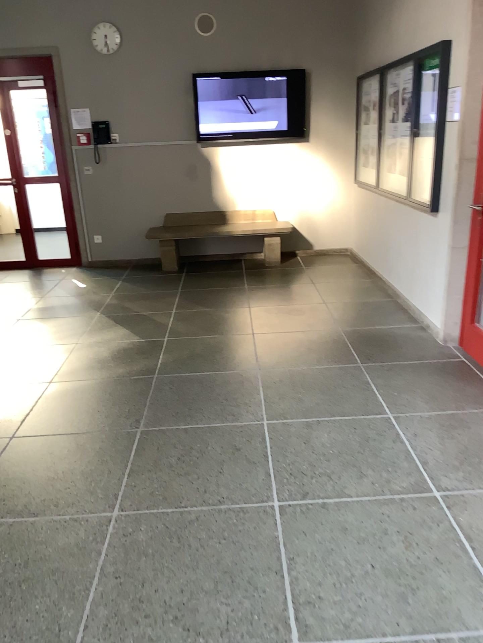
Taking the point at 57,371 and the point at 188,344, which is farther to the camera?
the point at 188,344

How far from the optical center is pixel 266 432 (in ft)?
9.30

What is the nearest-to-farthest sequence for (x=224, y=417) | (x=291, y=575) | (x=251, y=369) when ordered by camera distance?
(x=291, y=575) → (x=224, y=417) → (x=251, y=369)

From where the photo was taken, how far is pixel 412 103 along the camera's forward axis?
13.4ft

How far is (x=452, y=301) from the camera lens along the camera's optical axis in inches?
143

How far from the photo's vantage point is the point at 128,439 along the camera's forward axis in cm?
282

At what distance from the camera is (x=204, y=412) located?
3.06 meters

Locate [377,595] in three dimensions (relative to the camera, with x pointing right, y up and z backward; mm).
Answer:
(456, -934, -1812)

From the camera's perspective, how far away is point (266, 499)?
231cm

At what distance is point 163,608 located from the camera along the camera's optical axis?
1804 mm

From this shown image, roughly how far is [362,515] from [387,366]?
4.93 ft

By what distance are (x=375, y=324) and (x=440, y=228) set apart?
35.5 inches

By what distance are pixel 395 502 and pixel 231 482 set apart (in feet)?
2.35

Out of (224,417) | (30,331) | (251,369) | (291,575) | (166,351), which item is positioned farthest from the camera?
(30,331)

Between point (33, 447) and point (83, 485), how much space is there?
1.64 ft

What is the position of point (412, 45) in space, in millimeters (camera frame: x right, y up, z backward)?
(1323, 2138, -4168)

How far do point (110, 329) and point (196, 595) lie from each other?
2.89 metres

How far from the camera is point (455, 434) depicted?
2.72m

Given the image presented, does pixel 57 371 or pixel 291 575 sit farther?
pixel 57 371

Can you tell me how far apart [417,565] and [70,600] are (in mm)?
1233

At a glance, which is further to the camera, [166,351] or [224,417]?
[166,351]

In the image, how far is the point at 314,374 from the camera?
347 cm

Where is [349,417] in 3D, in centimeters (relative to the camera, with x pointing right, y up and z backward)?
(59, -54, -294)
